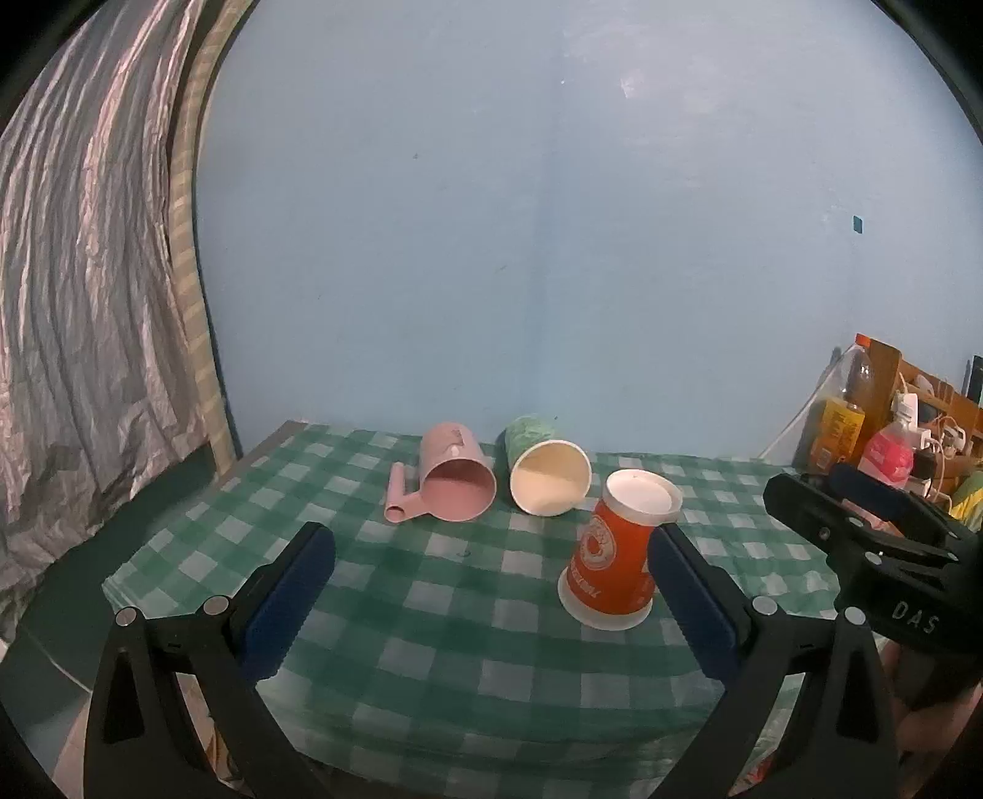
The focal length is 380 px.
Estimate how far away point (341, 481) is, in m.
0.411
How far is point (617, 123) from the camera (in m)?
0.364
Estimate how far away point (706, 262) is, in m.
0.428
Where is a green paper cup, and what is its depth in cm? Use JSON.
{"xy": [547, 467], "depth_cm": 41.3}
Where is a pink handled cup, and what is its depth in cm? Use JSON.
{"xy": [455, 476], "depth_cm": 40.6}
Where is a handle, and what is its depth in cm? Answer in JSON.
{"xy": [404, 506], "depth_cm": 35.6}
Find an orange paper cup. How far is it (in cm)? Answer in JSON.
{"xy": [606, 586], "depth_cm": 24.8}
